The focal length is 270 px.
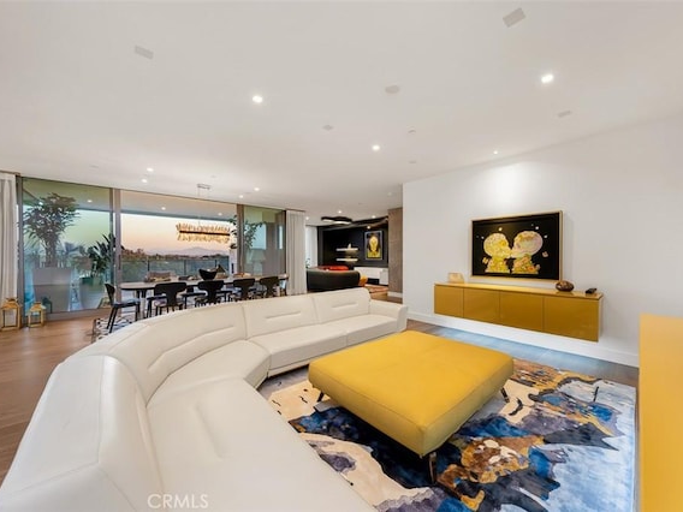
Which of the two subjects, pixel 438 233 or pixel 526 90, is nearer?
pixel 526 90

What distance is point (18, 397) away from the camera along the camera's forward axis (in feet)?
8.72

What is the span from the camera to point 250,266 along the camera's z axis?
8.42 metres

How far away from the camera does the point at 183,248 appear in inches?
292

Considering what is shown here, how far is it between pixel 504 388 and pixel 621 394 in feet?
3.56

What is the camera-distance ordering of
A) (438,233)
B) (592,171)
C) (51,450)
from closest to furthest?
(51,450) < (592,171) < (438,233)

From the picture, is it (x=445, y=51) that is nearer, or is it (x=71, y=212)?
(x=445, y=51)

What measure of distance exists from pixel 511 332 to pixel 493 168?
8.87ft

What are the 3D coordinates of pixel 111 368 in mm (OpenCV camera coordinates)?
(-1229, 602, 1480)

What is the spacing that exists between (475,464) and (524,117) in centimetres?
341

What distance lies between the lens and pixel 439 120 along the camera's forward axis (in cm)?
312

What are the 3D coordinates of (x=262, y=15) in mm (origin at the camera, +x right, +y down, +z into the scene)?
(-509, -1565, 1770)

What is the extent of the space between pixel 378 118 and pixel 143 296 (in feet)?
17.7

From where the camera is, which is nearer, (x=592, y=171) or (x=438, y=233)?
(x=592, y=171)

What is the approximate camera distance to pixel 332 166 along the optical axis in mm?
4796

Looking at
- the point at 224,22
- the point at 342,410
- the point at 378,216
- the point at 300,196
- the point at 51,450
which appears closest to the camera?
the point at 51,450

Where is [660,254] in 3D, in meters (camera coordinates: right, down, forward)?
(3.73, -0.02, 3.05)

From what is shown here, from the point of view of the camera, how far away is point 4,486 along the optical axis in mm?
691

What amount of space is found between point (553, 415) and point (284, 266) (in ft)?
25.7

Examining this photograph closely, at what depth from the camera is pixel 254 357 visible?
2464mm

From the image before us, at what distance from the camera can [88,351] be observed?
1.68 metres

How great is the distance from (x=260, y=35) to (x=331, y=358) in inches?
102

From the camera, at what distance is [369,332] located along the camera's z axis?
11.6ft
